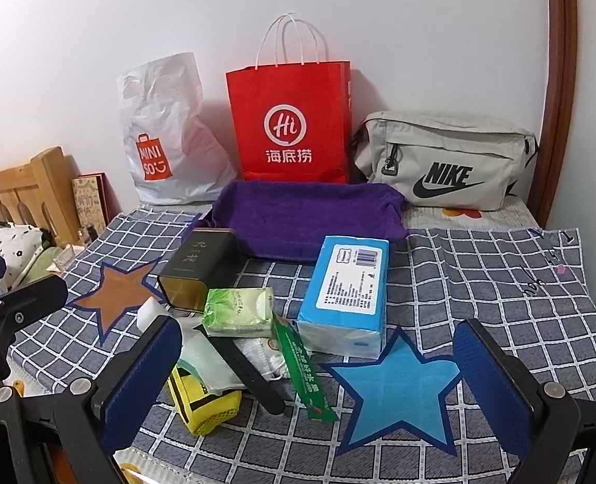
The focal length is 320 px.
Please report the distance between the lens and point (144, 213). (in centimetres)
66.5 cm

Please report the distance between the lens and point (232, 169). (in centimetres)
69.5 cm

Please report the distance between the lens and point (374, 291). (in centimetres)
34.9 cm

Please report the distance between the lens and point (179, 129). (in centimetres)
56.4 cm

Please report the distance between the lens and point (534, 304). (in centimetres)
34.8 cm

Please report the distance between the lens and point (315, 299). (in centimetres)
35.2 cm

